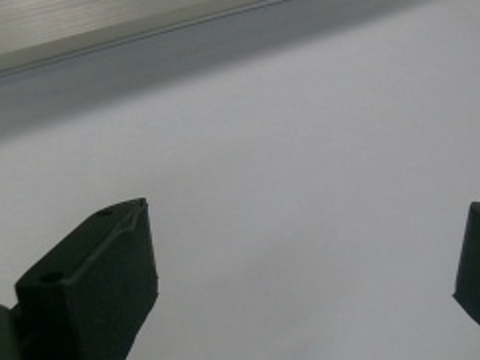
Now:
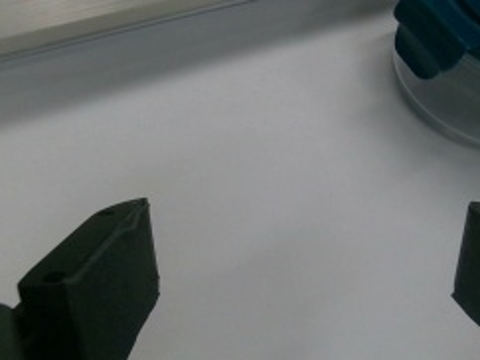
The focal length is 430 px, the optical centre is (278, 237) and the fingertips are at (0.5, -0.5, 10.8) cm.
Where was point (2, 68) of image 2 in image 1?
out of view
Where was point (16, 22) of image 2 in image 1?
[1, 42]
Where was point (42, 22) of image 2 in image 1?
[26, 41]
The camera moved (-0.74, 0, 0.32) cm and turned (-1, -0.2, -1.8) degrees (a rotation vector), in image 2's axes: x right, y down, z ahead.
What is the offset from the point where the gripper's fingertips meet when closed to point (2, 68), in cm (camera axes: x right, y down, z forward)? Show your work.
In image 1: out of view, so can't triangulate
Depth by eye ≈ 23.1 cm
Right of the camera ≈ -15.0 cm
Down from the camera ≈ -9.2 cm
Offset = (right, down, depth) - fingertips = (-15.0, -9.2, 23.1) - (0.5, -0.5, 10.8) = (-15.5, -8.7, 12.3) cm
Is that point where the fingertips would close? no
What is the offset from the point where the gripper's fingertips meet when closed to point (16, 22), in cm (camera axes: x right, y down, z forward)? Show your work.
In image 1: (1, 42)
Lens distortion: small
With the camera's turn undone = (1, 42) rotated by (1, 0.2, 1.8) degrees = (7, 25)
Parallax in x = 7 - 16 = -9 px, too small to triangulate
Depth by eye ≈ 23.2 cm
Right of the camera ≈ -14.3 cm
Down from the camera ≈ -11.7 cm
Offset = (right, down, depth) - fingertips = (-14.3, -11.7, 23.2) - (0.5, -0.5, 10.8) = (-14.8, -11.2, 12.4) cm
Is that point where the fingertips would close? no
